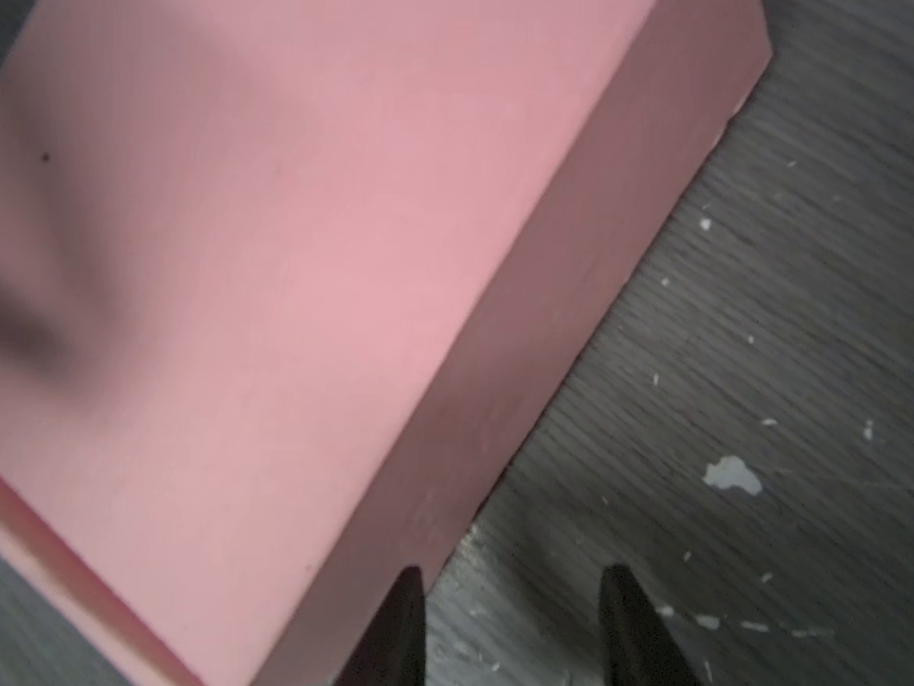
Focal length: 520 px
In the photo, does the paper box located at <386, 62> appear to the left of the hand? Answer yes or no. Yes
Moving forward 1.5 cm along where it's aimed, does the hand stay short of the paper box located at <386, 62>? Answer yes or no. Yes
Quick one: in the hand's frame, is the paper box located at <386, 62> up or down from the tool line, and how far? Up: 8.0 cm
